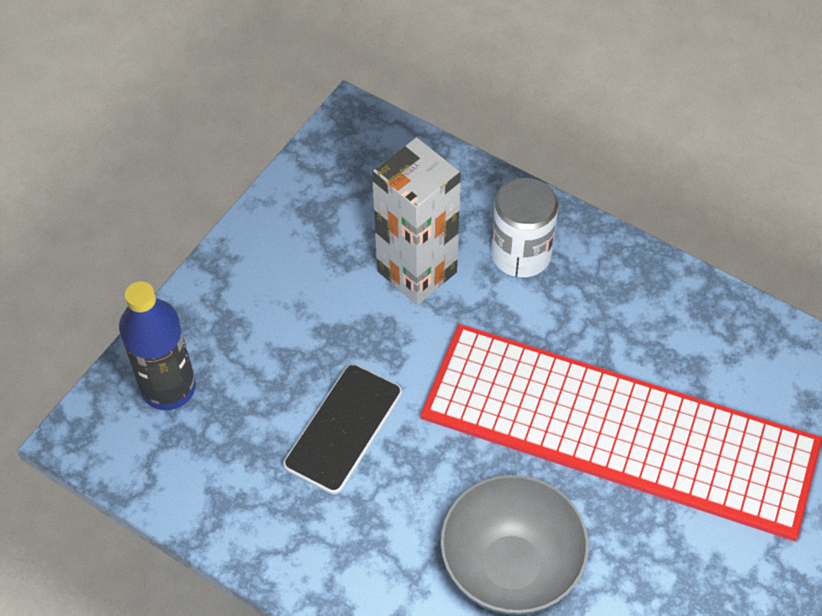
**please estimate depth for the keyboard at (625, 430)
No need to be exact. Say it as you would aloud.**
Five feet

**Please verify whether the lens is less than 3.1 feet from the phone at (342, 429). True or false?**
False

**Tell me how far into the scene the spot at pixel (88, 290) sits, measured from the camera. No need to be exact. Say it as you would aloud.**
Eight feet

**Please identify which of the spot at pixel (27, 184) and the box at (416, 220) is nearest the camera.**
The box at (416, 220)

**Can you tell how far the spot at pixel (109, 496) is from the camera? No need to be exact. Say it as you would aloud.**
Five feet

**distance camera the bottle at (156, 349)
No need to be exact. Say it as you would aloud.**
Five feet

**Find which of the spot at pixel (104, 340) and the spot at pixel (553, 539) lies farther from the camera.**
The spot at pixel (104, 340)

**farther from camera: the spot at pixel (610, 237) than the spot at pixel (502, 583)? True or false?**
True

